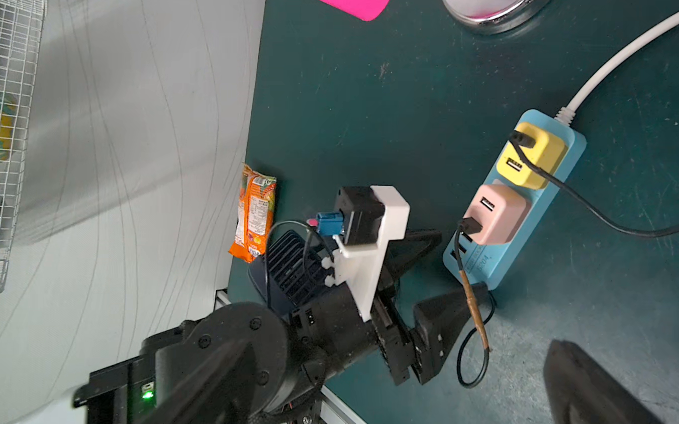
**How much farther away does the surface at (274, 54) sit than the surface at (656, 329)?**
Looks like 47.8 centimetres.

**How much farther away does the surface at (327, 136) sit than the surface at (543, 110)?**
Looks like 25.3 centimetres.

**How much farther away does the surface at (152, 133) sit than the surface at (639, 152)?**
Looks like 45.6 centimetres.

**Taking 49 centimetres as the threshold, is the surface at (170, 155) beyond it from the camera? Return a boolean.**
True

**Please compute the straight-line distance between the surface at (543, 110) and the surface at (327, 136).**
I'd say 32.5 centimetres.

